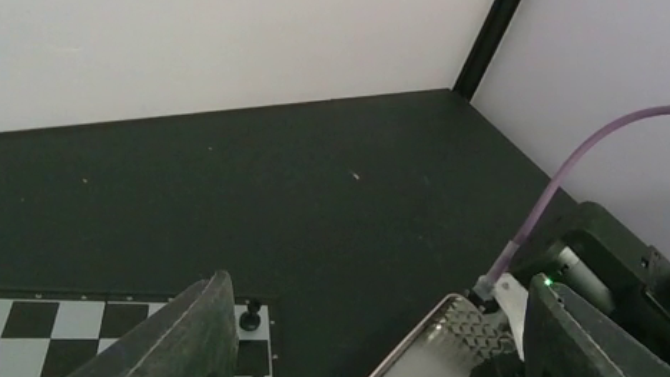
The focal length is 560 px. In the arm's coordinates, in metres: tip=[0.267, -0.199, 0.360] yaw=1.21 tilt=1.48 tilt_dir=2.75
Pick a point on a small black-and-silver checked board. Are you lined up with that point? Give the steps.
Small black-and-silver checked board: pixel (43, 336)
Going straight down, the gripper lands: below the picture
Offset right in the picture ≈ -0.151 m
Offset up in the picture ≈ 0.195 m
Picture right, in the arm's axes = (cos(yaw), sin(yaw)) = (cos(1.21), sin(1.21)) = (0.353, 0.936)
Picture up, in the arm's axes = (-sin(yaw), cos(yaw)) = (-0.936, 0.353)
Move = offset right × picture right + offset up × picture up = -0.151 × (0.353, 0.936) + 0.195 × (-0.936, 0.353) = (-0.236, -0.073) m
New position = tip + move = (0.267, -0.199) + (-0.236, -0.073) = (0.031, -0.272) m
Length of the move = √((-0.236)² + (-0.073)²) = 0.247 m
Lined up (within 0.02 m)? 0.247 ≥ 0.02, so no
